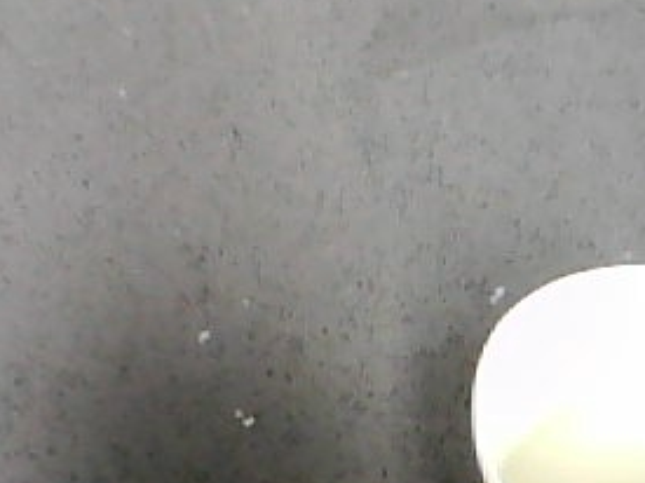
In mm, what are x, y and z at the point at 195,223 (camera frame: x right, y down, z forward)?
(-47, -6, 441)

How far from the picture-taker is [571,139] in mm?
467

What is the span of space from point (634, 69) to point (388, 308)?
16.6 cm

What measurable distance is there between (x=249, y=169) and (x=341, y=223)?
4.4 centimetres

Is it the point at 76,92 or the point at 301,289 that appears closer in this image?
the point at 301,289

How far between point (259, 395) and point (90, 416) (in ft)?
0.181

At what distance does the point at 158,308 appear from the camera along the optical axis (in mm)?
417

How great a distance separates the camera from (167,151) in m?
0.464

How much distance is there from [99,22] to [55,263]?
0.421ft

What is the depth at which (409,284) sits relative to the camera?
42.4 centimetres

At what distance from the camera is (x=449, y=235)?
43.7 centimetres

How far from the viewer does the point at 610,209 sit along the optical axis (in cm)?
44.5

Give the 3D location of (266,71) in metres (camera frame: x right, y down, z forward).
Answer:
(-0.023, -0.071, 0.491)

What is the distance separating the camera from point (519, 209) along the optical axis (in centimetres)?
44.5

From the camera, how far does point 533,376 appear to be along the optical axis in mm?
278

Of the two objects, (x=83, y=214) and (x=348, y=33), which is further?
(x=348, y=33)

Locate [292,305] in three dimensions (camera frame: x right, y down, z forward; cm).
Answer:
(-1.1, 2.3, 41.8)

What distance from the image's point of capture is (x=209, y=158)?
1.512 feet

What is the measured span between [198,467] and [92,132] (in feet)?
0.510

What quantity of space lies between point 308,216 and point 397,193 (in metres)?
0.036
